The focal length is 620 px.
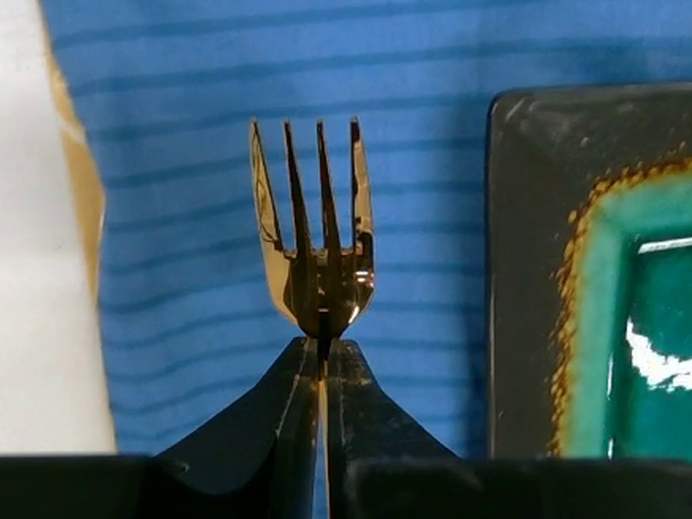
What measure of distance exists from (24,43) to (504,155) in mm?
129

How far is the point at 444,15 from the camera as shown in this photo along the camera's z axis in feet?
0.493

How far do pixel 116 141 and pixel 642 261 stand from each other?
0.144m

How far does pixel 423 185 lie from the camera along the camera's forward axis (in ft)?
0.544

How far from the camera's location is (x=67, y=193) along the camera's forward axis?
177 mm

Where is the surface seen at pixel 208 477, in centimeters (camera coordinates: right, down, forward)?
(-1.5, 2.4, 6.8)

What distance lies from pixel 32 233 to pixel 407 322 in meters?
0.114

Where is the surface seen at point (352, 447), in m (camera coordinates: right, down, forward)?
(0.001, 0.025, 0.081)

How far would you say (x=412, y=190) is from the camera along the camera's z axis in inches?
6.55

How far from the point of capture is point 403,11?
15.0 cm

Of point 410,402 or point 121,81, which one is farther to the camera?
point 410,402

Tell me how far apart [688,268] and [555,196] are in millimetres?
47

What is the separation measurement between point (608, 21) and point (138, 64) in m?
0.114

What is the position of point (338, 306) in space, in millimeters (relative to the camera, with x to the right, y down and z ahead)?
(-2, 10, 135)

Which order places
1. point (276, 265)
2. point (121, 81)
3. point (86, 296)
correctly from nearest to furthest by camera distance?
point (276, 265)
point (121, 81)
point (86, 296)

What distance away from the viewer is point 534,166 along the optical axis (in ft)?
0.498

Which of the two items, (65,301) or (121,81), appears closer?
(121,81)

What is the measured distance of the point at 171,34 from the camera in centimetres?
15.3

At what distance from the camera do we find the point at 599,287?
168mm

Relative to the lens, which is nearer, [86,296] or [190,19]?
[190,19]

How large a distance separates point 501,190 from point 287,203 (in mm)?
53

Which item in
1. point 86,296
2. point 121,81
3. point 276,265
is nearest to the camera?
point 276,265

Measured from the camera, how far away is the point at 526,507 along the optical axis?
3.2cm
